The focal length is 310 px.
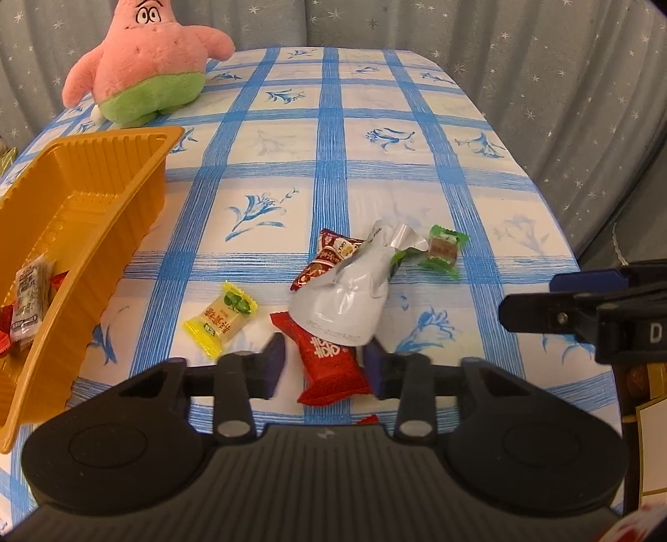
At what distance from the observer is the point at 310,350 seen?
6.03 inches

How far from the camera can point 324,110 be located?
0.344 meters

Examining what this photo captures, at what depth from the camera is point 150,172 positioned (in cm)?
18.6

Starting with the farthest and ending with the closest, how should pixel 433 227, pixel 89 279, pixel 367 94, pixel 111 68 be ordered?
pixel 367 94 → pixel 111 68 → pixel 433 227 → pixel 89 279

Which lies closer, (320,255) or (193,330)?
(193,330)

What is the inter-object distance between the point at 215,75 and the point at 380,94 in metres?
0.290

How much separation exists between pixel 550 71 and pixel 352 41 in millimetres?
524

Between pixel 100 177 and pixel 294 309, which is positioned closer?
pixel 294 309

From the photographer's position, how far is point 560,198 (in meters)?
0.887

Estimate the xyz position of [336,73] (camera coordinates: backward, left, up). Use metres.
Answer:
(-0.424, -0.018, 0.301)

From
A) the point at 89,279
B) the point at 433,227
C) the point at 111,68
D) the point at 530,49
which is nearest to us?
the point at 89,279

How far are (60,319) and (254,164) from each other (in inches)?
8.51

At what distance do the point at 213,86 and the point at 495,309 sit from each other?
47.9 centimetres

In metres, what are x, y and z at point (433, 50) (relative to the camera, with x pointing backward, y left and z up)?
(-0.548, -0.243, 0.481)

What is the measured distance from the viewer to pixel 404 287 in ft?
0.675

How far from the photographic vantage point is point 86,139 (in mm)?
225

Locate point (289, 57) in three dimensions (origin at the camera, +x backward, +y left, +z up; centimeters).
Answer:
(-48.6, 6.6, 38.6)

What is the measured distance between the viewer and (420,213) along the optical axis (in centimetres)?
24.7

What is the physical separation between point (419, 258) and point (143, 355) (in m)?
0.205

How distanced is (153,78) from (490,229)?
15.81 inches

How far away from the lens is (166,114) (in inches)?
14.03

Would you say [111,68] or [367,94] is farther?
[367,94]

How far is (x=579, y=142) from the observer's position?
71.0 centimetres
